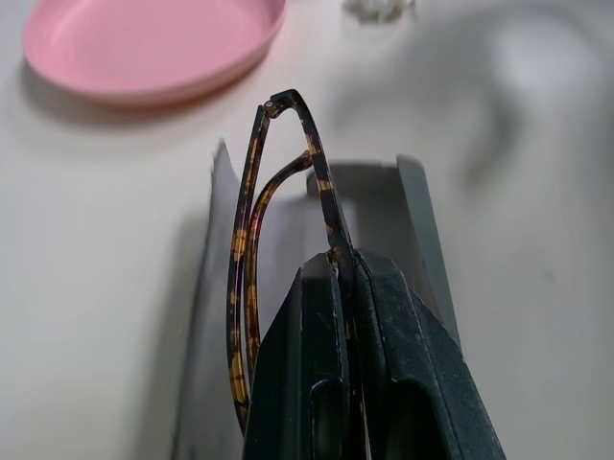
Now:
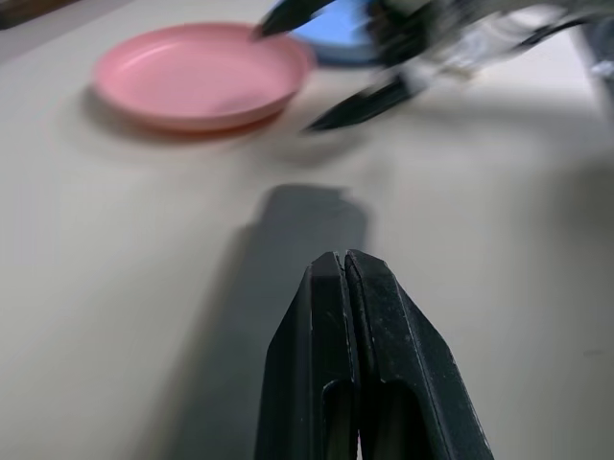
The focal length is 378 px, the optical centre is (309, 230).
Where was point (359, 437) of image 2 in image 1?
on the gripper
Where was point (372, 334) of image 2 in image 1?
on the gripper
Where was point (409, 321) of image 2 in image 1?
on the gripper
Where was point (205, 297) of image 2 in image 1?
hidden
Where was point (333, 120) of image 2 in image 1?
moved
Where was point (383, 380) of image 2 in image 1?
on the gripper
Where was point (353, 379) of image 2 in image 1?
on the gripper
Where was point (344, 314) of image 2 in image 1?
on the gripper
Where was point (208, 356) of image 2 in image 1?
hidden
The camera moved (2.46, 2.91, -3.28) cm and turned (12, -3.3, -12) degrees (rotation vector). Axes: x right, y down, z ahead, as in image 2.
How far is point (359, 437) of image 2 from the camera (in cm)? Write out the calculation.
Same point in image 1: it moves with the camera, so can't triangulate
Estimated depth: about 6.3 cm
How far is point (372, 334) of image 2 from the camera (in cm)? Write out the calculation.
Same point in image 1: it moves with the camera, so can't triangulate
Estimated depth: about 6.3 cm
